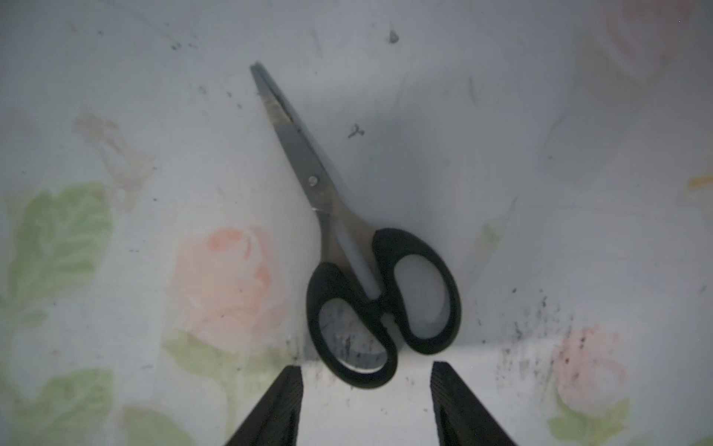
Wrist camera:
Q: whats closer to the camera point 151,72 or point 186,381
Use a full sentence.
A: Comparing point 151,72 with point 186,381, the nearer to the camera is point 151,72.
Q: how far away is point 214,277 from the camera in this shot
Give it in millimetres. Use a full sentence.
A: From the lens, point 214,277 is about 98 mm away.
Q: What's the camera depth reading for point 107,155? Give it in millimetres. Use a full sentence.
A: The camera sees point 107,155 at a depth of 89 mm.
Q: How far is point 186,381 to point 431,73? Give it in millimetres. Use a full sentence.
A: The segment joining point 186,381 and point 431,73 has a length of 150 mm.
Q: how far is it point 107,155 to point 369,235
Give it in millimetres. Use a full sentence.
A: The distance from point 107,155 to point 369,235 is 98 mm.
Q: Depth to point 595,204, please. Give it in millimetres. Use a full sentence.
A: Relative to the camera, point 595,204 sits at a depth of 100 mm.
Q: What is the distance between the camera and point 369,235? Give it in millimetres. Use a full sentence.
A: The camera sees point 369,235 at a depth of 97 mm.
